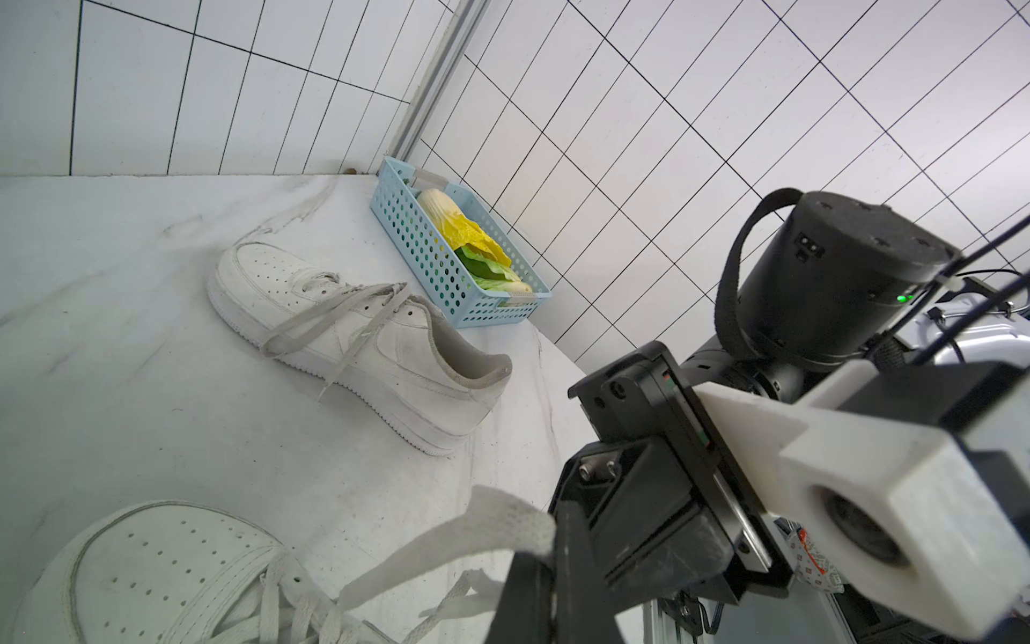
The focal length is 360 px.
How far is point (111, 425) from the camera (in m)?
0.229
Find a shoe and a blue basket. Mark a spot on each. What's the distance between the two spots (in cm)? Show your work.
Shoe: pixel (373, 338), depth ≈ 31.3 cm
Blue basket: pixel (473, 307), depth ≈ 50.2 cm
Difference across the image ≈ 6.6 cm
Depth difference = 50.2 - 31.3 = 18.9 cm
Distance = sqrt(difference across the image^2 + depth difference^2) = sqrt(6.6^2 + 18.9^2) = 20.0 cm
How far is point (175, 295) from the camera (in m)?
0.305
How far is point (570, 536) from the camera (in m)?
0.079
